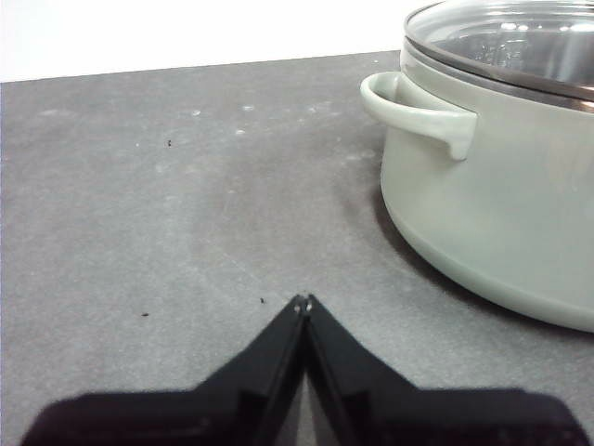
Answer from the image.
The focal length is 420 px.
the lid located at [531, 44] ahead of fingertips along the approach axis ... 25.0 cm
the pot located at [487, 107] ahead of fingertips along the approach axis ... 8.4 cm
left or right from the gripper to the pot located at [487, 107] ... Right
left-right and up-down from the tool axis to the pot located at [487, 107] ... 8.3 cm to the right, 5.4 cm up
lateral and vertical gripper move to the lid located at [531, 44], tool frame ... 18.1 cm to the right, 8.8 cm up
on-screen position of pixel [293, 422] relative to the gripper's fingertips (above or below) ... Below
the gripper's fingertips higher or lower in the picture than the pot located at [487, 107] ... Lower
